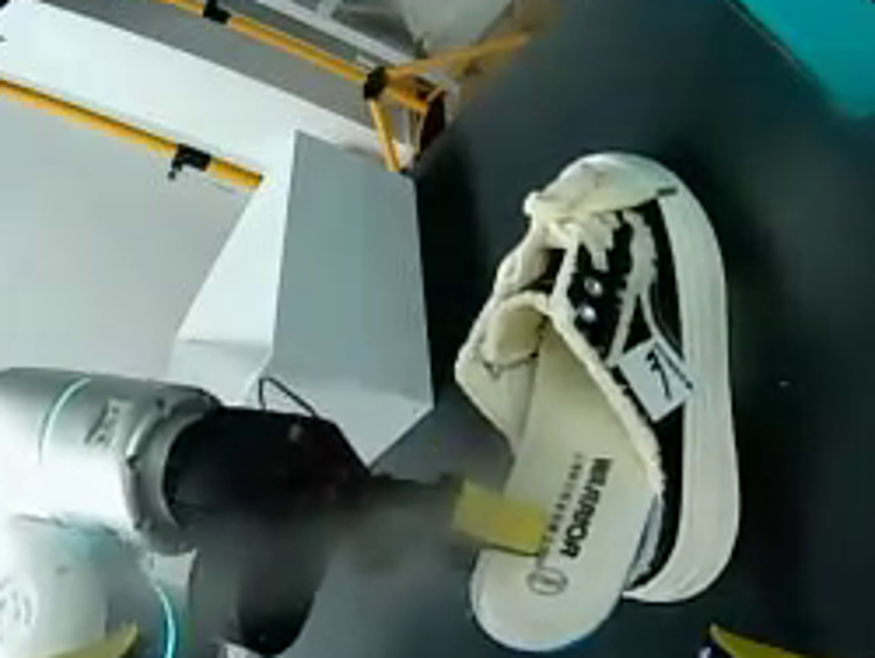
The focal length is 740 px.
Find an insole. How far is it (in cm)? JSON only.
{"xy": [579, 467], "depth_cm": 32.0}
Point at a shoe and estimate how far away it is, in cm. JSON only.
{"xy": [593, 358], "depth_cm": 30.8}
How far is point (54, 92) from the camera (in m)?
1.872
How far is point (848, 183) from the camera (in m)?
0.306
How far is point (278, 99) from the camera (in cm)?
228.7
